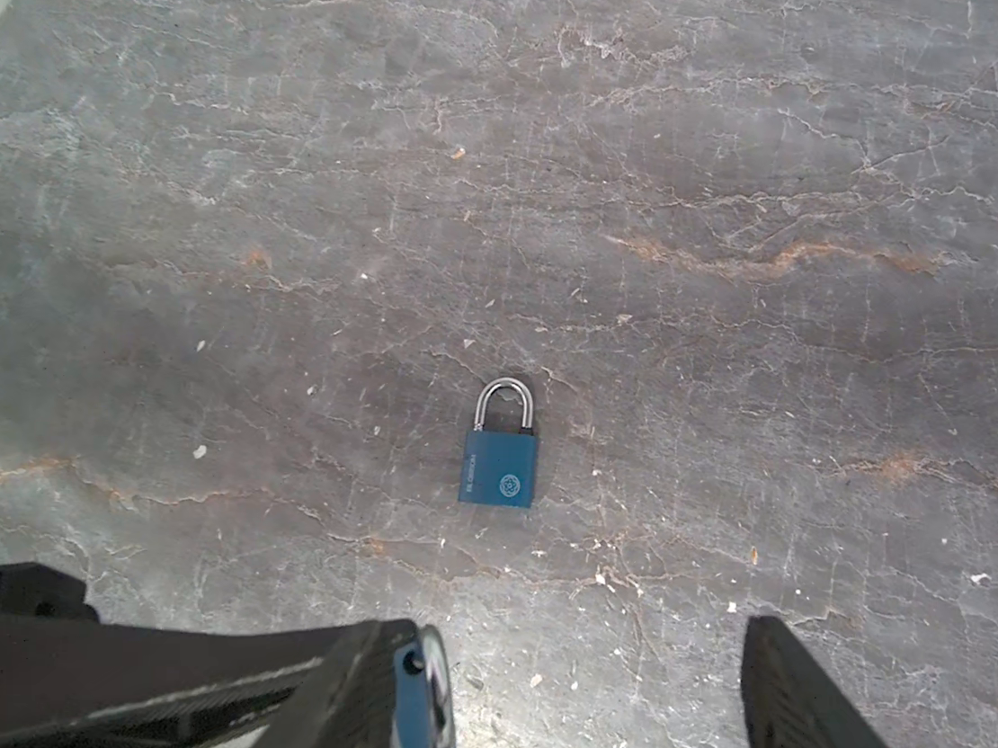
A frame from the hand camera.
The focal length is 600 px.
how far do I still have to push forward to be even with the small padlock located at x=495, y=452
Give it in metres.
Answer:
0.188 m.
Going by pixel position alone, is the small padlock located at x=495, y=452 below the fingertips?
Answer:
No.
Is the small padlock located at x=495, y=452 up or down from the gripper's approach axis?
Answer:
Down.
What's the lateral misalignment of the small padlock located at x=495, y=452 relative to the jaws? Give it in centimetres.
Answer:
3.4 cm left.
